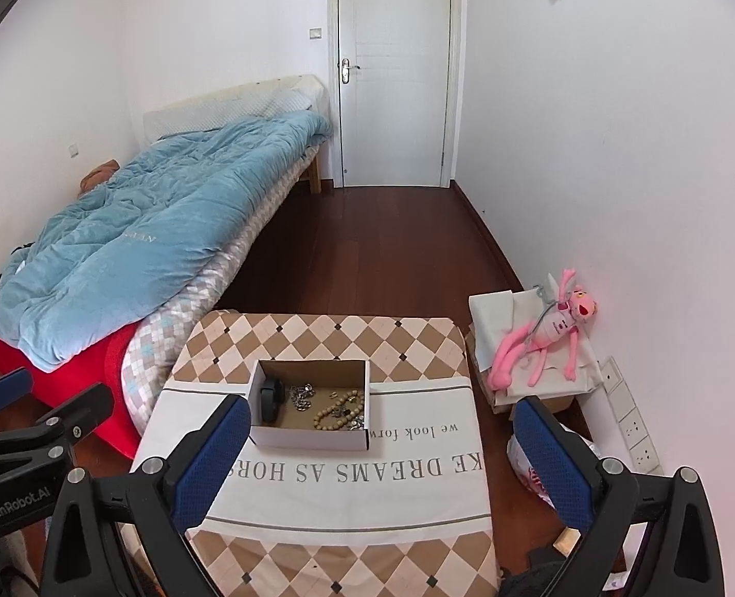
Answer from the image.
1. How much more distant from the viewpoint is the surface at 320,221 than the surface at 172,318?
138.4 centimeters
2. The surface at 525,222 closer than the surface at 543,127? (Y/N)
N
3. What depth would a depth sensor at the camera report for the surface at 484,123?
161.8 centimeters
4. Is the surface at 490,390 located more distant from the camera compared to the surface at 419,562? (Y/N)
Y
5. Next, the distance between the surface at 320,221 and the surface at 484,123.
122.2 centimeters
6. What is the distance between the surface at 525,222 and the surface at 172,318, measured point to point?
136.7 centimeters
